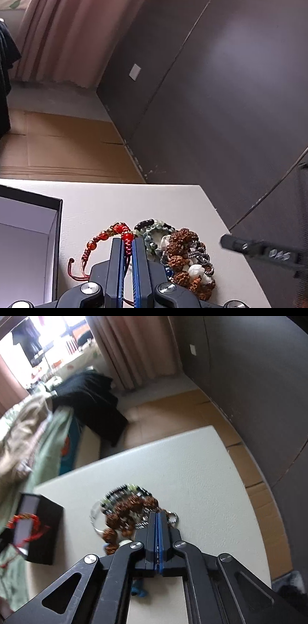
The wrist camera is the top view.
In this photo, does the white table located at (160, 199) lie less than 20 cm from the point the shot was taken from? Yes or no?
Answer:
No
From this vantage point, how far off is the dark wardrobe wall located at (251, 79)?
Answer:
About 72.0 cm
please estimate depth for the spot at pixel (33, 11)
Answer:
About 99.2 cm
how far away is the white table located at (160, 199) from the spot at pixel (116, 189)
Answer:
About 7.3 cm
